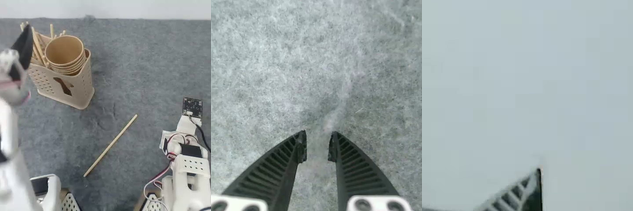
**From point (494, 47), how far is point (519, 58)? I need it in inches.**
1.2

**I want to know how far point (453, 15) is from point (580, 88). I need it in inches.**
6.6

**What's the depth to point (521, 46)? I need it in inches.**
18.0

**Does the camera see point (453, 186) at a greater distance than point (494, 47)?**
yes

